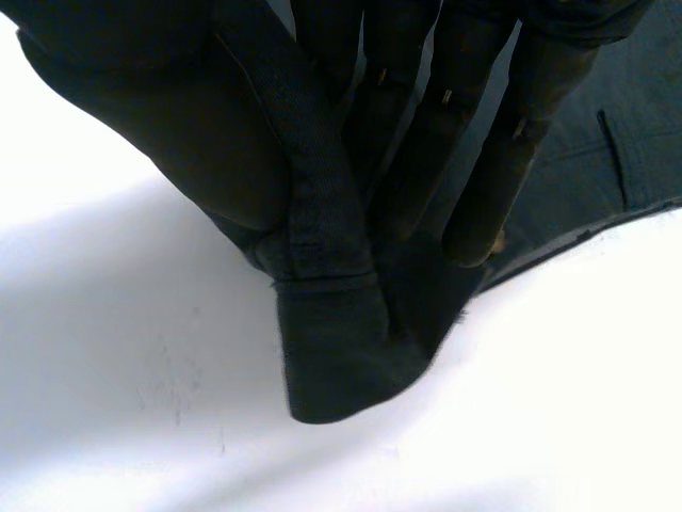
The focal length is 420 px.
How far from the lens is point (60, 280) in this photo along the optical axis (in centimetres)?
22.6

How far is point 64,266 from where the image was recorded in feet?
0.75

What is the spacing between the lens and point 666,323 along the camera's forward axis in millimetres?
248

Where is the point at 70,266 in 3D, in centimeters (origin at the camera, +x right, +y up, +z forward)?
(-14.6, -0.7, 22.8)

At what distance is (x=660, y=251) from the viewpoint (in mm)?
252

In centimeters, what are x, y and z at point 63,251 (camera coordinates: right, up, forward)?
(-15.0, 0.1, 22.9)

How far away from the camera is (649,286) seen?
0.25 meters

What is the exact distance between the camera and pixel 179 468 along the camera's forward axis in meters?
0.22

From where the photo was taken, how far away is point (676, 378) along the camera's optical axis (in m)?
0.24

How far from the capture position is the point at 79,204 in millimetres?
232

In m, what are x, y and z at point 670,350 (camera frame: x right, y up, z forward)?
(0.198, -0.058, 0.246)

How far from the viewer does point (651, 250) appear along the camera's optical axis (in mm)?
251
